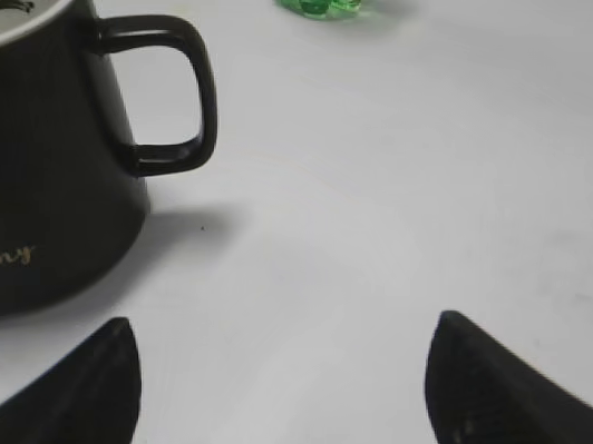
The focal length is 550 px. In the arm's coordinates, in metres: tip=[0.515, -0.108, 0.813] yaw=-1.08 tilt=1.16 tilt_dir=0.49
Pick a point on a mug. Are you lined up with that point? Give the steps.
Mug: pixel (22, 189)
Going straight down, the gripper lands at: (281, 443)
Offset right in the picture ≈ -0.071 m
Offset up in the picture ≈ 0.052 m
Picture right, in the arm's axes = (cos(yaw), sin(yaw)) = (cos(-1.08), sin(-1.08)) = (0.471, -0.882)
Picture up, in the arm's axes = (-sin(yaw), cos(yaw)) = (0.882, 0.471)
Move = offset right · picture right + offset up · picture up = -0.071 · (0.471, -0.882) + 0.052 · (0.882, 0.471) = (0.012, 0.087) m
Goal = tip + move = (0.515, -0.108) + (0.012, 0.087) = (0.527, -0.021) m
Length of the move = √(0.012² + 0.087²) = 0.088 m
Lined up (within 0.02 m)? 0.088 ≥ 0.02, so no
